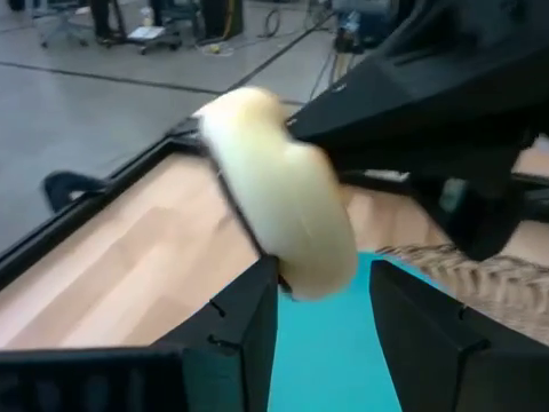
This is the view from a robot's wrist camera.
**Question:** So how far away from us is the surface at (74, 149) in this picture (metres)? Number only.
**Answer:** 2.359

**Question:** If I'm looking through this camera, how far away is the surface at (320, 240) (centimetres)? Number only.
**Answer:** 10.0

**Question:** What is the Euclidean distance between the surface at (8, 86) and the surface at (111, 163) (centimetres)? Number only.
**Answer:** 183.5

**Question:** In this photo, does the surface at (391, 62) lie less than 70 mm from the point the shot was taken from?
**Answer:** no

